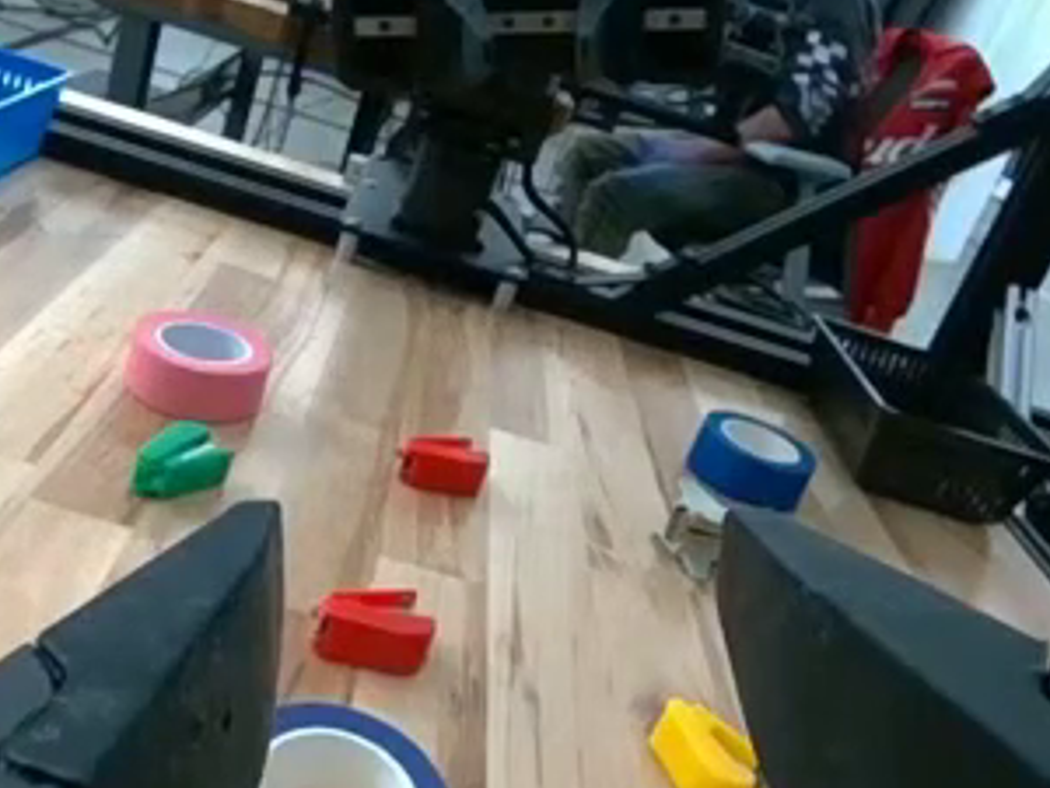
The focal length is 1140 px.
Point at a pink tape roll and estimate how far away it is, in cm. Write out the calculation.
Position in the image: (197, 372)
Edges: (132, 356), (263, 378)
Apparent span = sqrt((263 - 132)^2 + (378 - 356)^2) = 133 px
Physical span: about 5.9 cm
Depth = focal length * physical span / apparent span = 1140 * 5.9 / 133 = 50.6 cm
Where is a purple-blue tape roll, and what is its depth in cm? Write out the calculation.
Position in the image: (747, 460)
Edges: (696, 435), (806, 490)
Apparent span = sqrt((806 - 696)^2 + (490 - 435)^2) = 123 px
Physical span: about 6.2 cm
Depth = focal length * physical span / apparent span = 1140 * 6.2 / 123 = 57.5 cm
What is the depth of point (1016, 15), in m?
3.84
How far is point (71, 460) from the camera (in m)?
0.45
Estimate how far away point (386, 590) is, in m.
0.44
